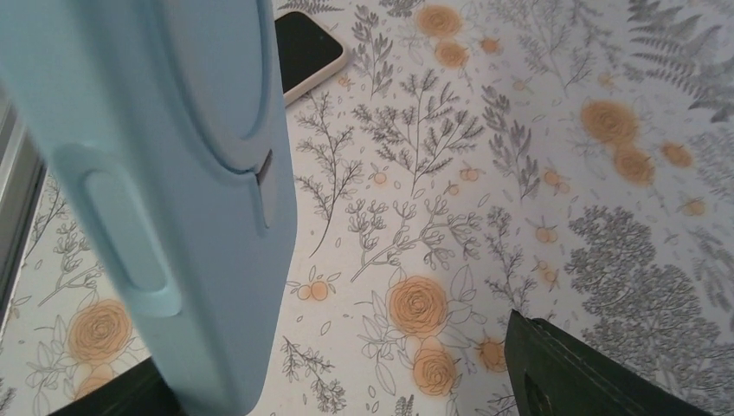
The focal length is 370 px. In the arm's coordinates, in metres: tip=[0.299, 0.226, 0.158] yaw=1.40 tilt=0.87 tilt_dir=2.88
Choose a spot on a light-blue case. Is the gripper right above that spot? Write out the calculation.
Light-blue case: pixel (141, 78)
Going straight down, the gripper lands at: (357, 364)
Error right in the picture ≈ -0.031 m
Error up in the picture ≈ 0.022 m
Picture right, in the arm's axes = (cos(yaw), sin(yaw)) = (cos(1.40), sin(1.40)) = (0.170, 0.985)
Picture up, in the arm's axes = (-sin(yaw), cos(yaw)) = (-0.985, 0.170)
Move = error right · picture right + error up · picture up = -0.031 · (0.170, 0.985) + 0.022 · (-0.985, 0.170) = (-0.027, -0.027) m
New position = tip + move = (0.299, 0.226) + (-0.027, -0.027) = (0.272, 0.199) m
Distance to move = √((-0.027)² + (-0.027)²) = 0.038 m
Lined up (within 0.02 m)? 0.038 ≥ 0.02, so no
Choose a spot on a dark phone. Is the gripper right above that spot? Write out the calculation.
Dark phone: pixel (309, 49)
Going straight down, the gripper lands at: (357, 364)
Error right in the picture ≈ -0.044 m
Error up in the picture ≈ 0.242 m
Picture right, in the arm's axes = (cos(yaw), sin(yaw)) = (cos(1.40), sin(1.40)) = (0.170, 0.985)
Picture up, in the arm's axes = (-sin(yaw), cos(yaw)) = (-0.985, 0.170)
Move = error right · picture right + error up · picture up = -0.044 · (0.170, 0.985) + 0.242 · (-0.985, 0.170) = (-0.246, -0.002) m
New position = tip + move = (0.299, 0.226) + (-0.246, -0.002) = (0.053, 0.224) m
Distance to move = √((-0.246)² + (-0.002)²) = 0.246 m
Lined up (within 0.02 m)? 0.246 ≥ 0.02, so no
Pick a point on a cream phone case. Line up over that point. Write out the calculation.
Cream phone case: pixel (332, 68)
Going straight down, the gripper lands at: (357, 364)
Error right in the picture ≈ -0.023 m
Error up in the picture ≈ 0.227 m
Picture right, in the arm's axes = (cos(yaw), sin(yaw)) = (cos(1.40), sin(1.40)) = (0.170, 0.985)
Picture up, in the arm's axes = (-sin(yaw), cos(yaw)) = (-0.985, 0.170)
Move = error right · picture right + error up · picture up = -0.023 · (0.170, 0.985) + 0.227 · (-0.985, 0.170) = (-0.228, 0.016) m
New position = tip + move = (0.299, 0.226) + (-0.228, 0.016) = (0.071, 0.242) m
Distance to move = √((-0.228)² + 0.016²) = 0.229 m
Lined up already (within 0.02 m)? 0.229 ≥ 0.02, so no
